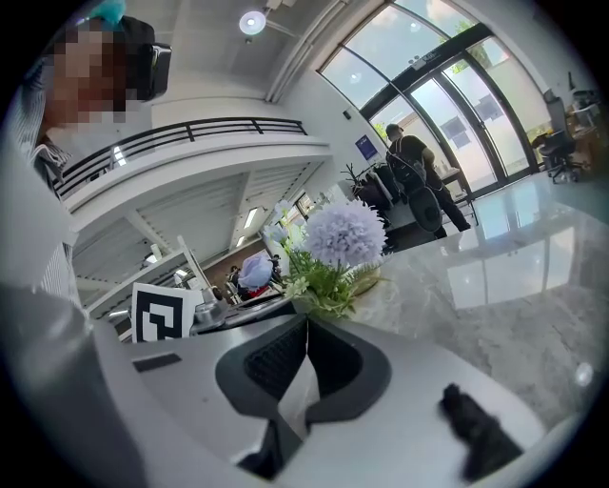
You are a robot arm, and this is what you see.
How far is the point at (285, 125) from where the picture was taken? about 2893 mm
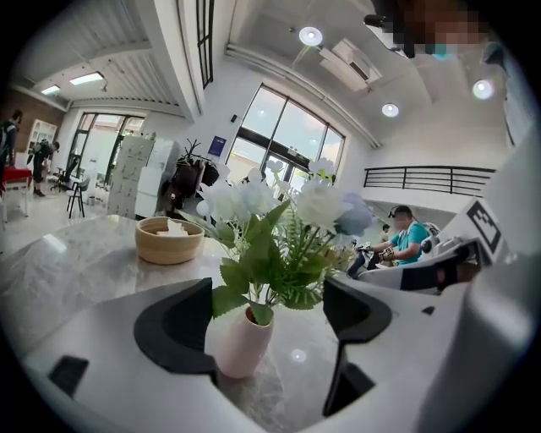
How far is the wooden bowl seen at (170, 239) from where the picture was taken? about 275 mm
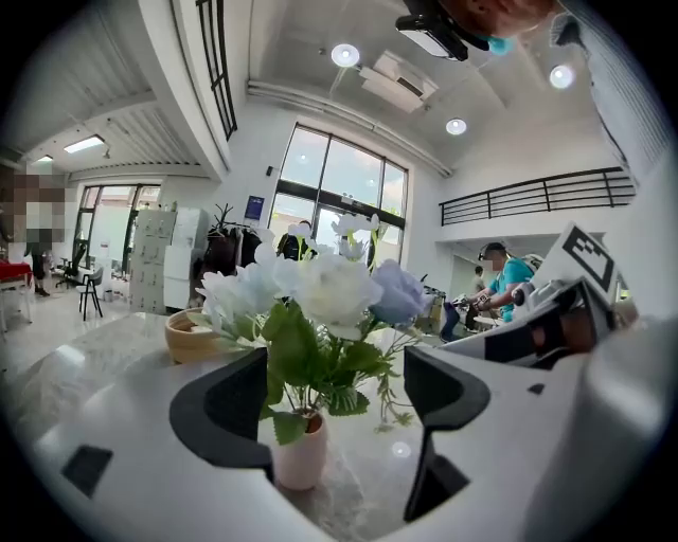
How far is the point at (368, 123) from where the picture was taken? about 3163 mm
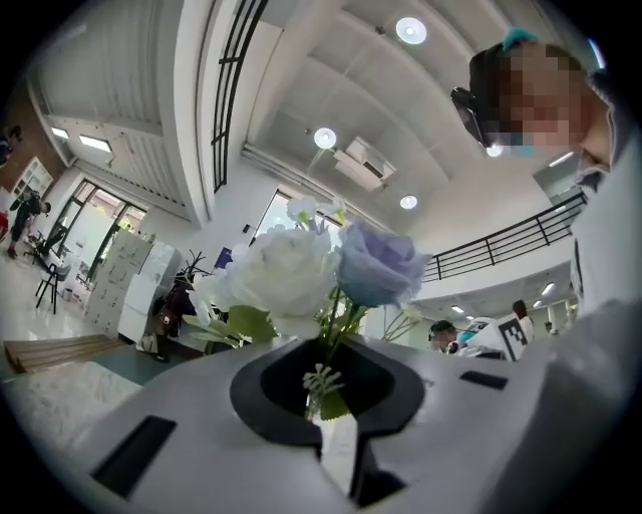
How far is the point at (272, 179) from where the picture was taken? about 4049 mm
